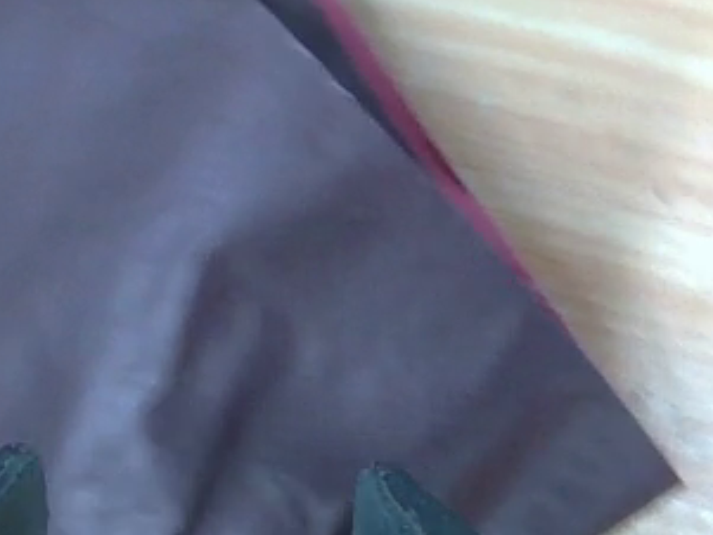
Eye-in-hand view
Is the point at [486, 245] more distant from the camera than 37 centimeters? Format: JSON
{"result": false}

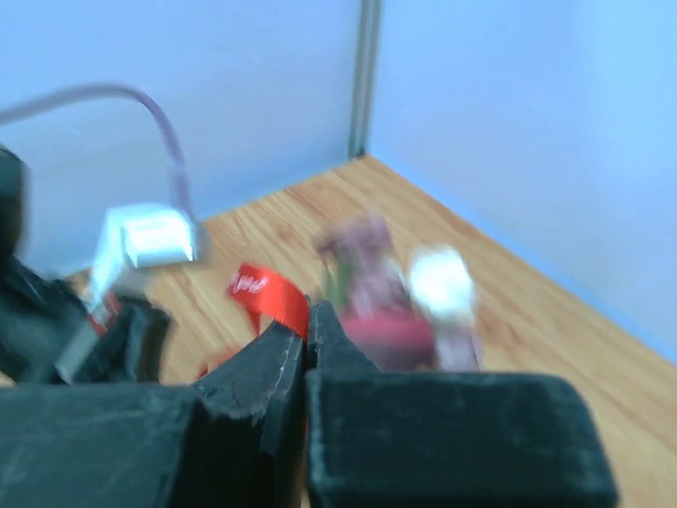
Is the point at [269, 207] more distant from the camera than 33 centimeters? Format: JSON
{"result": true}

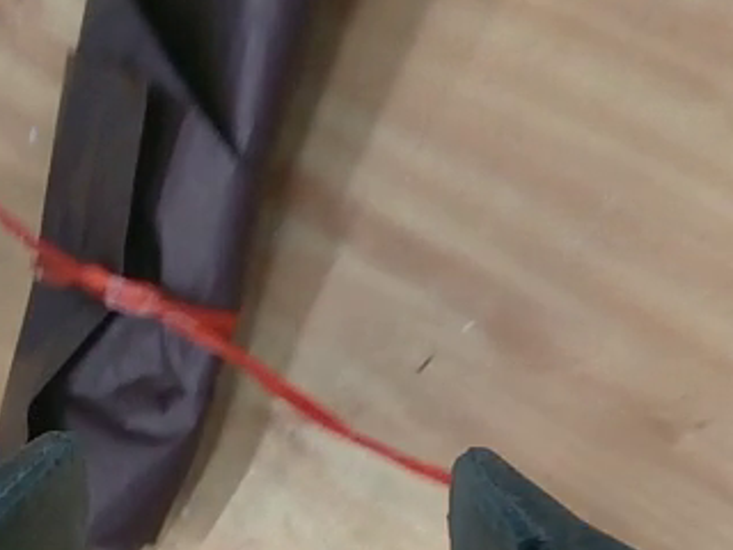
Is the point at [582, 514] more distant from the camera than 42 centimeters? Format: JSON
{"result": false}

